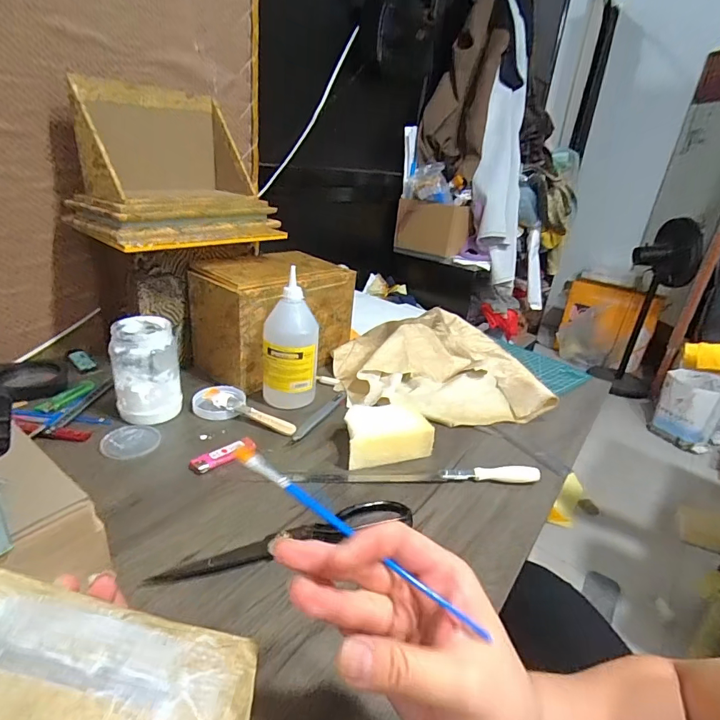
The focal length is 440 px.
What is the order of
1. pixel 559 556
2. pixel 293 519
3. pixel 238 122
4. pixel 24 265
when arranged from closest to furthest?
pixel 293 519
pixel 24 265
pixel 238 122
pixel 559 556

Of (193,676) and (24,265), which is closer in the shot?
(193,676)

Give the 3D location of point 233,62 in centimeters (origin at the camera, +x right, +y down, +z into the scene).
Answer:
(-23.8, -56.1, 82.5)

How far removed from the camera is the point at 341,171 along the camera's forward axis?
3.660ft

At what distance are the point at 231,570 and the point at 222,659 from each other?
0.209 m

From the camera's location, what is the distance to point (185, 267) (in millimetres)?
653

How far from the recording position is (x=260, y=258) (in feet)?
2.371

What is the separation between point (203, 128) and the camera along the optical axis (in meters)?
0.688

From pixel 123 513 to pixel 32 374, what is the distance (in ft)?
1.163

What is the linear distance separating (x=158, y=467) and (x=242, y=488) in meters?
0.107

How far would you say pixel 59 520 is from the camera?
1.070ft

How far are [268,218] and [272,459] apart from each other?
0.413 meters

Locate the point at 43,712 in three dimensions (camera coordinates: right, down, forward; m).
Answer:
(-0.107, 0.119, 0.148)

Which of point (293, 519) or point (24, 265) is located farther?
point (24, 265)

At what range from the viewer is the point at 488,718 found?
191mm

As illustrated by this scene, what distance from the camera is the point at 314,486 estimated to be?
1.636ft

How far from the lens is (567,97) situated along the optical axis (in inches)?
93.82

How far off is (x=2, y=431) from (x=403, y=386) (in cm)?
51.3

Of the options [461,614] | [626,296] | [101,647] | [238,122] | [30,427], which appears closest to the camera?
[101,647]

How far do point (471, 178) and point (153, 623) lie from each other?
141.0cm

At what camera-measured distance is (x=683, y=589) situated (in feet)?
4.138

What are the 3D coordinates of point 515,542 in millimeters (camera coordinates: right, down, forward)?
(158, 186, 445)

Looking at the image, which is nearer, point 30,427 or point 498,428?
point 30,427
